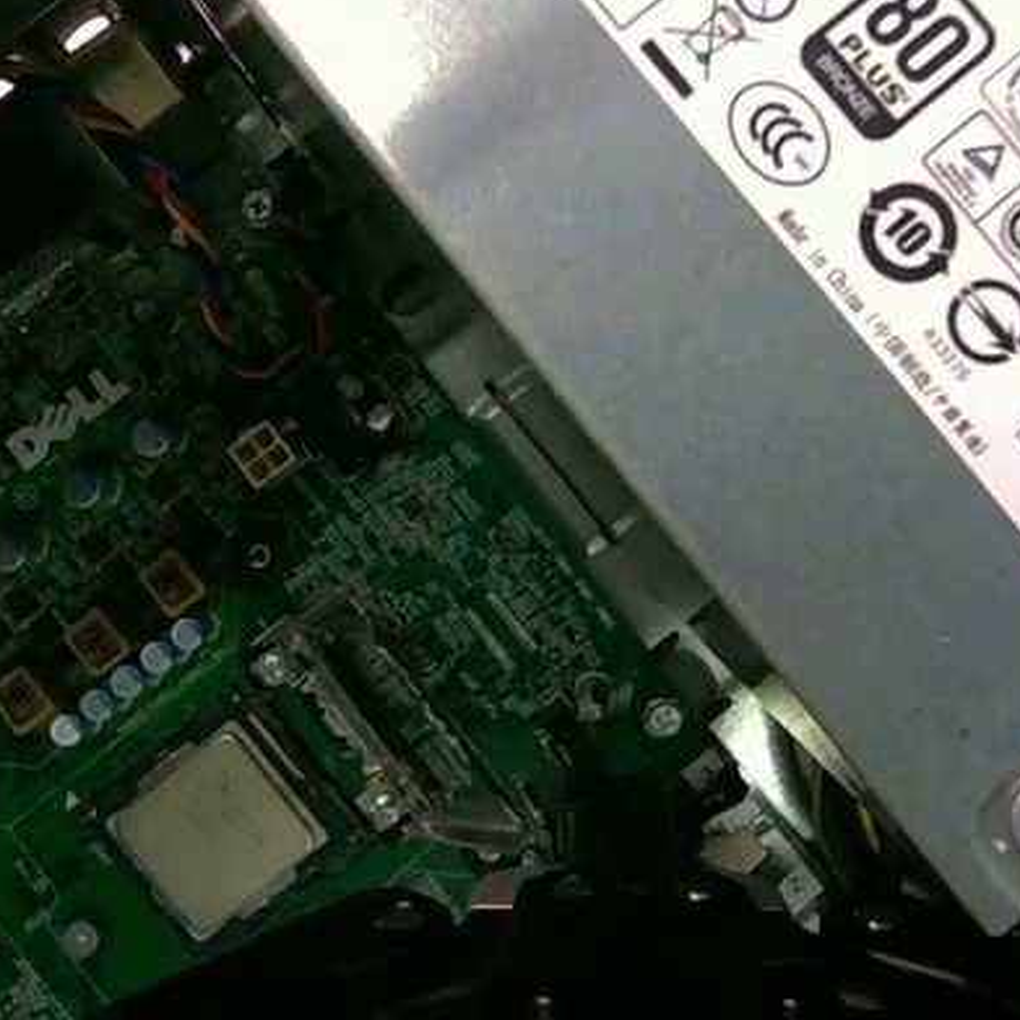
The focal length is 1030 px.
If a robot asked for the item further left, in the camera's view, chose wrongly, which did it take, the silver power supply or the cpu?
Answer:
the silver power supply
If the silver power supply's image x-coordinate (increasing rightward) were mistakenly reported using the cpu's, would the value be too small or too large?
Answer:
too small
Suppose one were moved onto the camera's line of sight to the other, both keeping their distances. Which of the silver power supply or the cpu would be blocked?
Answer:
the cpu
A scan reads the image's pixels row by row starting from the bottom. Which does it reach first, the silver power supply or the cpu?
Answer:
the cpu
